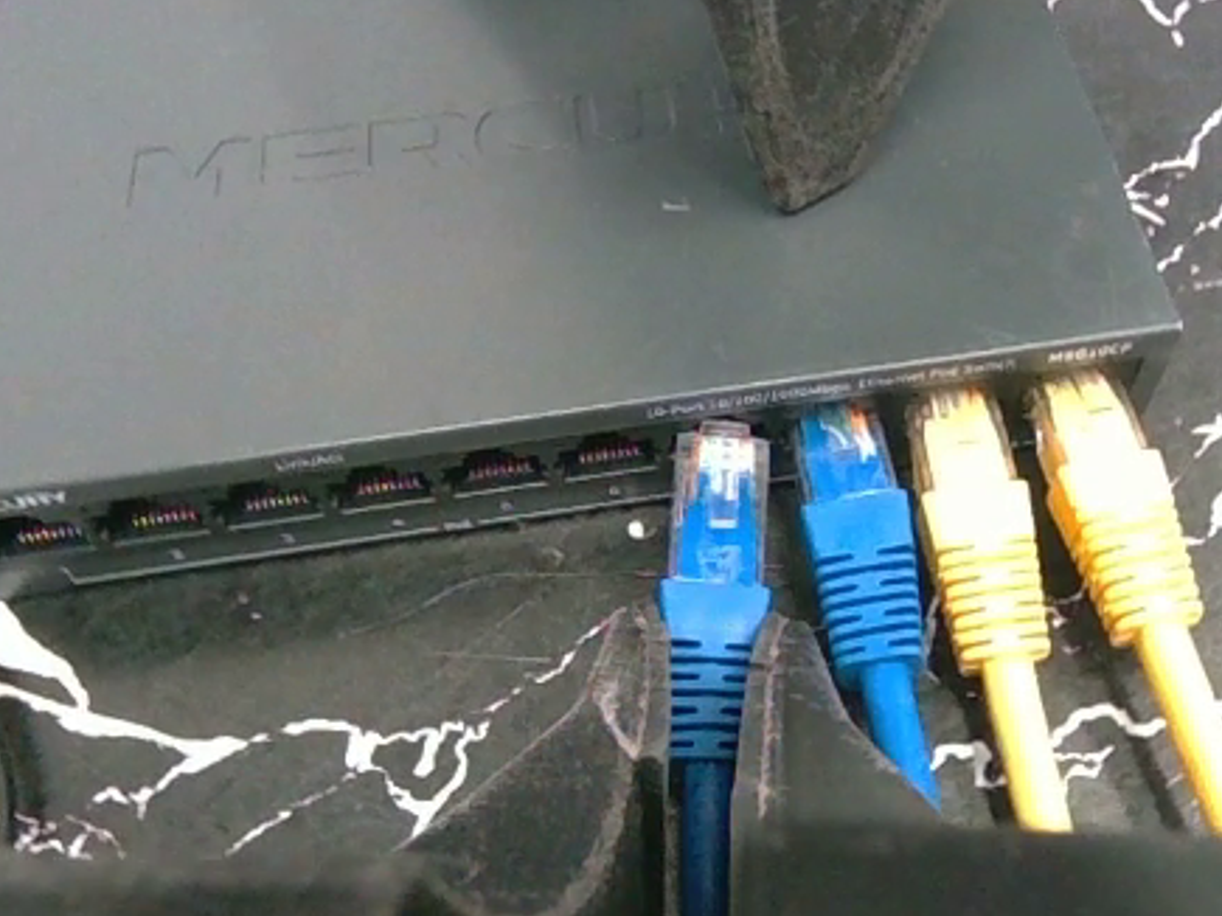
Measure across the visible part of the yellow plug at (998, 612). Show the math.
Physical size: about 1.1 cm
Edges: (948, 620), (1043, 605)
Size in pixels = sqrt((1043 - 948)^2 + (620 - 605)^2) = 96 px
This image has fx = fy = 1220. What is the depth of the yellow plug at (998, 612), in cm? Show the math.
Distance from the camera = focal length * physical size / size in pixels = 1220 * 1.1 / 96 = 14.0 cm
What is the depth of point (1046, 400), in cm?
15.5
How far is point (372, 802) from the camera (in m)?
0.147
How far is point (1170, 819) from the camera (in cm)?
14.6
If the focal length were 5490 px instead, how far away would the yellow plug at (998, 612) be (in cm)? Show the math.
Distance from the camera = focal length * physical size / size in pixels = 5490 * 1.1 / 96 = 62.9 cm
